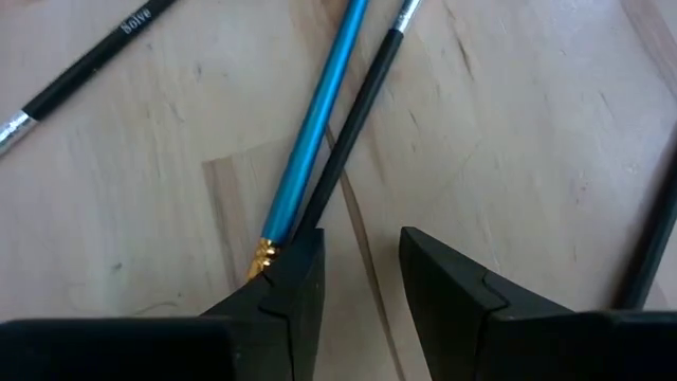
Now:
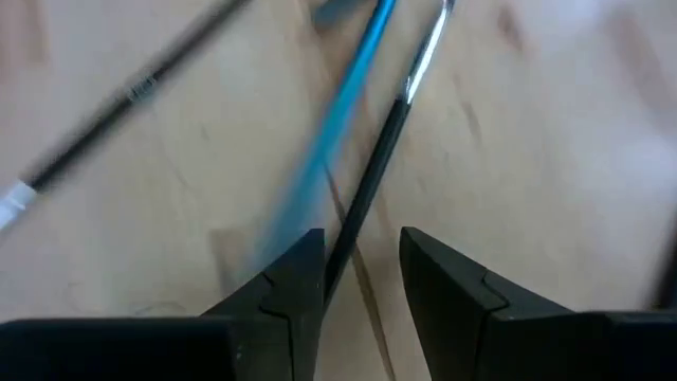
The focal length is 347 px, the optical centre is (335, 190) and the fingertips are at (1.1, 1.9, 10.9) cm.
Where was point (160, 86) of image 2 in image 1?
[155, 19]
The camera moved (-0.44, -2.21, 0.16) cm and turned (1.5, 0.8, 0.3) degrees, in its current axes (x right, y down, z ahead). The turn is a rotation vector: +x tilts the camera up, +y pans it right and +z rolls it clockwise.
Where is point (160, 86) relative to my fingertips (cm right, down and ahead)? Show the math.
Match in image 1: (155, 19)
Lens distortion: small
Without the rotation = (155, 19) rotated by (-1.5, -0.8, -0.3) degrees = (150, 30)
Parallax in y = 30 - 86 = -56 px
Pixels from centre = 30 - 190 = -160 px
Depth = (focal length · move down - pixels from centre · move ahead) / parallax = (347 · (-2.21) - (-160) · 0.16) / (-56) = (-766.87 - (-25.6)) / (-56) = -741.27 / (-56) = 13.2 cm
Right of the camera = (x - centre x) · depth / focal length = (160 - 335) · 13.2 / 347 = -6.7 cm
Down from the camera = (y - centre y) · depth / focal length = (86 - 190) · 13.2 / 347 = -4.0 cm
Offset = (right, down, depth) - fingertips = (-6.7, -4.0, 13.2) - (1.1, 1.9, 10.9) = (-7.8, -5.9, 2.3) cm
Between the fingers? no
